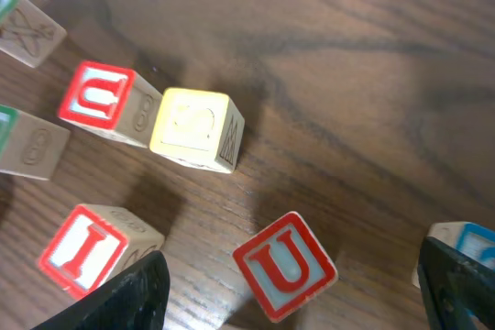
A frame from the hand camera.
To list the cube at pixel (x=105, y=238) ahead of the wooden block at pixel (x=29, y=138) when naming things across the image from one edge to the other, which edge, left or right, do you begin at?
right

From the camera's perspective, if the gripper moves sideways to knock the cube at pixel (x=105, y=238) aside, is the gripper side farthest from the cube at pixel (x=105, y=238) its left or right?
right

